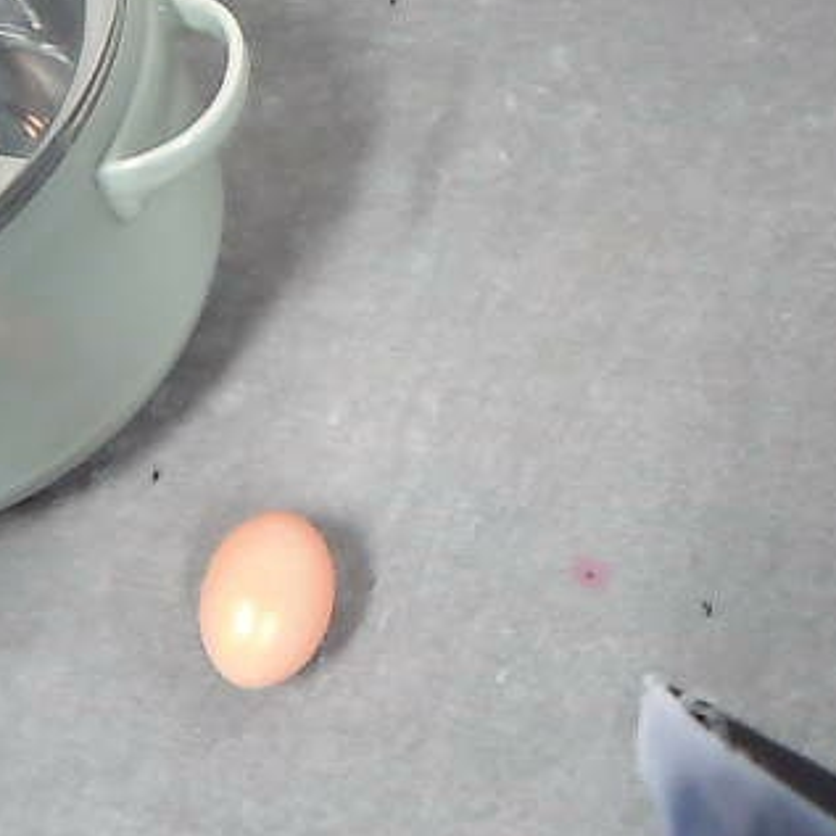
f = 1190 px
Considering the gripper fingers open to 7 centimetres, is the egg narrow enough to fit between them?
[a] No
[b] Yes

b

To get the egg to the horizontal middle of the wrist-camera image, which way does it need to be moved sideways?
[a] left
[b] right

b

